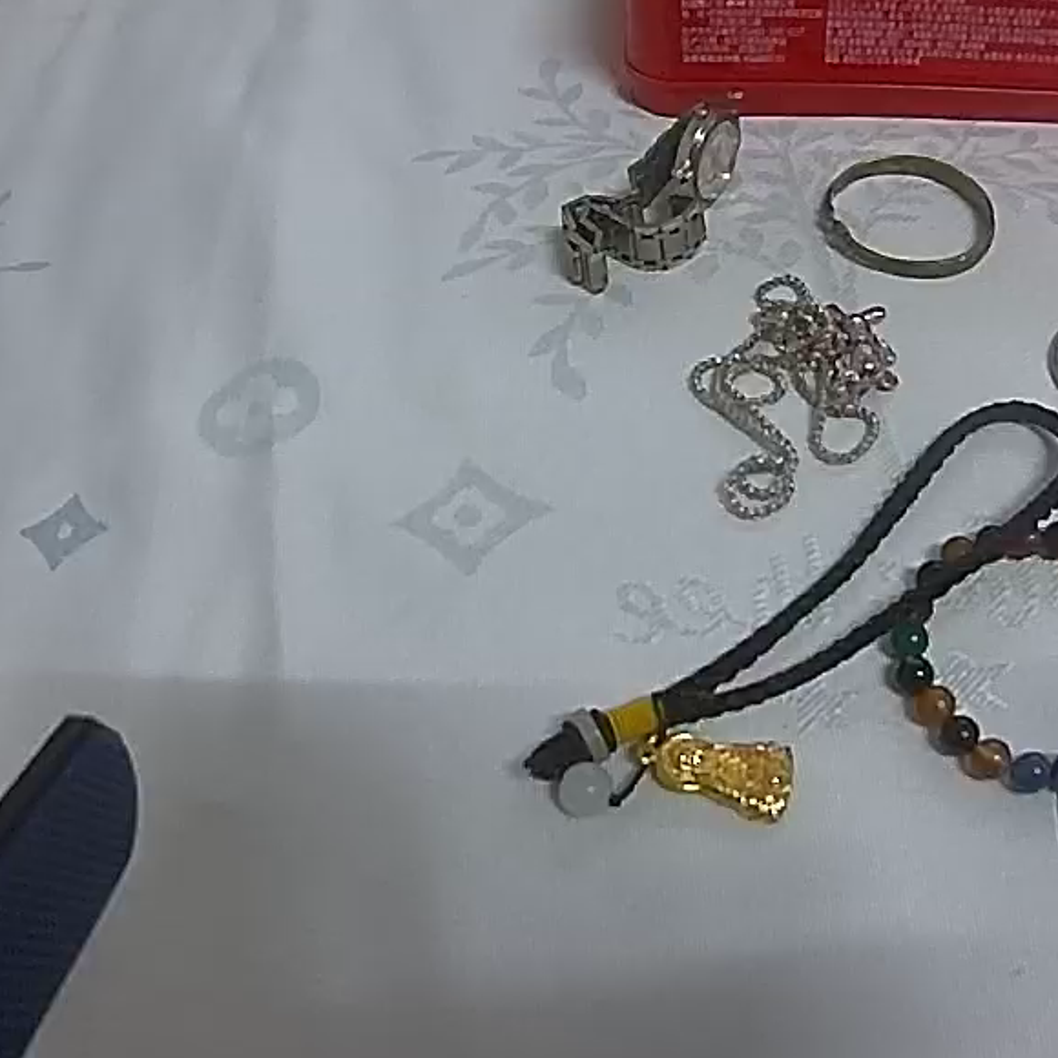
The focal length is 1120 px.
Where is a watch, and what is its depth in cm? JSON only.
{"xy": [648, 223], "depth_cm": 29.5}
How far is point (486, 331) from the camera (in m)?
0.286
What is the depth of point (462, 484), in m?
0.253
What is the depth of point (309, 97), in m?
0.372
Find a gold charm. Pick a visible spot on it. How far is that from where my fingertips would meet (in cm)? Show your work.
Where the fingertips would meet: pixel (594, 716), depth ≈ 13.1 cm
Gold charm: pixel (750, 783), depth ≈ 19.8 cm
Forward = object depth − fingertip depth = 19.8 − 13.1 = 6.7 cm
Right of the fingertips ≈ 2.9 cm
Down from the fingertips ≈ 3.1 cm
Total distance = √(forward² + right² + down²) = √(6.7² + 2.9² + 3.1²) = 7.9 cm
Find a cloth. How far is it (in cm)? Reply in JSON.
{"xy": [232, 436], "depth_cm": 26.9}
